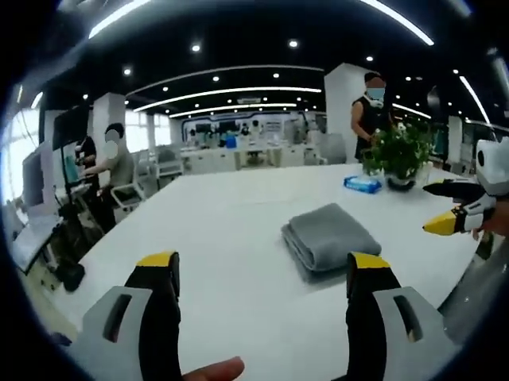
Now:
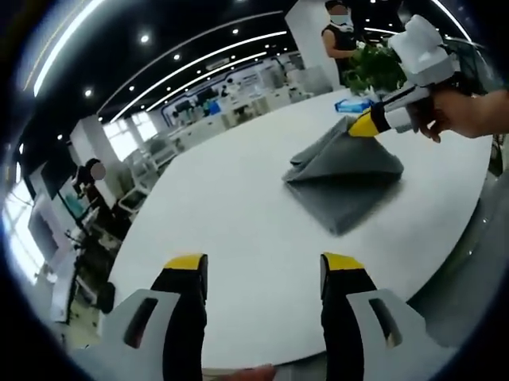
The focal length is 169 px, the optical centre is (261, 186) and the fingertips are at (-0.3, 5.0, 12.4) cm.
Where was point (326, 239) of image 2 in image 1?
[307, 292]
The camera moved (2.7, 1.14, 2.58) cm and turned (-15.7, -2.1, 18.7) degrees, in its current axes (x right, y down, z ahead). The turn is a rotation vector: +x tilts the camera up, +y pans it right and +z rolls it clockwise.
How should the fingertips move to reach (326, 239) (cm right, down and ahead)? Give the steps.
In image 1: (307, 292)
Lens distortion: too large to triangulate
Depth by eye ≈ 22.2 cm
Right of the camera ≈ 9.4 cm
Down from the camera ≈ 7.7 cm
From the fingertips = (right, down, depth) - fingertips = (9.4, 7.7, 22.2) - (-0.3, 5.0, 12.4) = (9.7, 2.7, 9.8) cm
Would closing now pinch that exact spot? no
